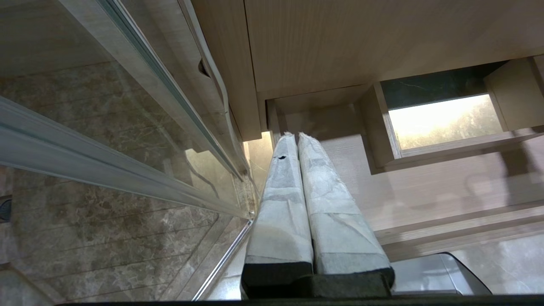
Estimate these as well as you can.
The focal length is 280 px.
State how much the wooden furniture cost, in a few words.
Can't tell from the photo.
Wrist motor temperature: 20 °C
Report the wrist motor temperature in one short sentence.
The wrist motor temperature is 20 °C.
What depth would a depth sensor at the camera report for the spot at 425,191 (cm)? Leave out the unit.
72.3
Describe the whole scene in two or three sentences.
Two gripper fingers wrapped in whitish material point into an indoor space with pale wooden furniture. Clear panels with light frames stand on the left, with a brownish tiled surface visible through them. On the right there is a rectangular opening in the wood with a bright patch inside.
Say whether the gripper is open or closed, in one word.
Closed
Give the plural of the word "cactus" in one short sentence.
The plural of "cactus" is "cacti" or "cactuses".
